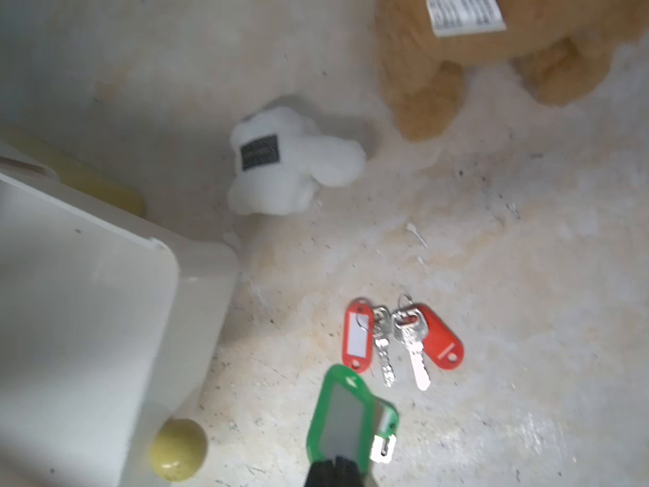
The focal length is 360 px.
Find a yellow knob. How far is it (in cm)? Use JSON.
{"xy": [180, 441], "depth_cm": 18.8}
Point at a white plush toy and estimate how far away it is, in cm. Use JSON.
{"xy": [291, 160], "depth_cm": 23.7}
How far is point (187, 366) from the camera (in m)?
0.195
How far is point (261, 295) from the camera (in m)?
0.287
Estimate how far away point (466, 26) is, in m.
0.142
